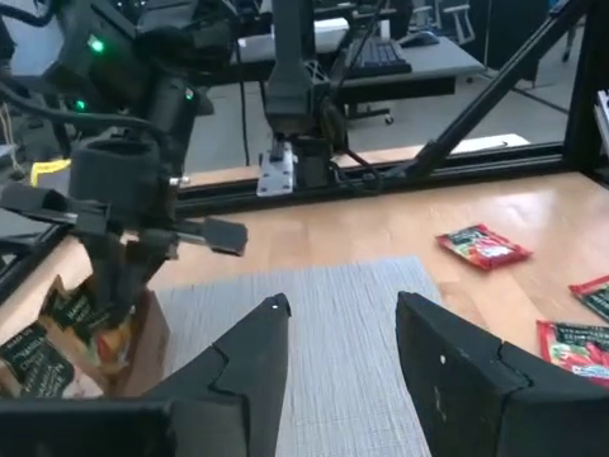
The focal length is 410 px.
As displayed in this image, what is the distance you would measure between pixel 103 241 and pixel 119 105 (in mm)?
98

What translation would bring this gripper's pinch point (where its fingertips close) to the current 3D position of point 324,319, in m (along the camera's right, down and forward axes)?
(0.008, 0.060, 0.253)

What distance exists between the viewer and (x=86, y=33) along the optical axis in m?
0.26

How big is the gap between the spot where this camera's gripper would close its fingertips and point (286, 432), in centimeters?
19.9

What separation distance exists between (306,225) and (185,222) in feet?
0.75

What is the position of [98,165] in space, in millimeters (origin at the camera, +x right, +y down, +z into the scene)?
(-133, -41, 264)

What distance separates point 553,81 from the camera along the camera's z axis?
338.1 cm

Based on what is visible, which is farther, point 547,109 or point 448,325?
point 547,109

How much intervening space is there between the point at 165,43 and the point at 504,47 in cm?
439.7

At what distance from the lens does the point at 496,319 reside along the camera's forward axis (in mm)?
338

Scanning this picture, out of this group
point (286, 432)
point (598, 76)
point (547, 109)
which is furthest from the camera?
point (547, 109)

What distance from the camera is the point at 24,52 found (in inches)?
9.75

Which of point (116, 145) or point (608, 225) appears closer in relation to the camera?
point (116, 145)

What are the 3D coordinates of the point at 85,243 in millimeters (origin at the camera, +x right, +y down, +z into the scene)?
(-156, 10, 289)

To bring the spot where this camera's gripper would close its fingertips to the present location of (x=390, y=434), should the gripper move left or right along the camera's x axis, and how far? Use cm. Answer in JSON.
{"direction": "right", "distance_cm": 4.6}

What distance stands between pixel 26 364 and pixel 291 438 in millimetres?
162

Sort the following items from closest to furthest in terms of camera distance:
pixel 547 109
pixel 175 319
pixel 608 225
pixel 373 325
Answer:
pixel 373 325 → pixel 175 319 → pixel 608 225 → pixel 547 109

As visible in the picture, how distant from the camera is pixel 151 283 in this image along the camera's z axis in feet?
1.46

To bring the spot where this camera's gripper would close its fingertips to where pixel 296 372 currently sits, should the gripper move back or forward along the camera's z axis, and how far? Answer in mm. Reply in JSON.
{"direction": "forward", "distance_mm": 205}

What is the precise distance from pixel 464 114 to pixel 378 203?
156mm

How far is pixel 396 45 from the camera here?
114.0 centimetres

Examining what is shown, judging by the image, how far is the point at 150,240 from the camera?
0.979 ft

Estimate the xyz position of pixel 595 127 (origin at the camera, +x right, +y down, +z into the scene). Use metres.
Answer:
(0.374, -0.129, 0.528)

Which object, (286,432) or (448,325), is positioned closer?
(448,325)

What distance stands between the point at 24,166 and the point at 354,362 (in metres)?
4.23

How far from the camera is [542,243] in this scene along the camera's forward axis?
1.389ft

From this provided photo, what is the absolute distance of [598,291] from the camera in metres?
0.34
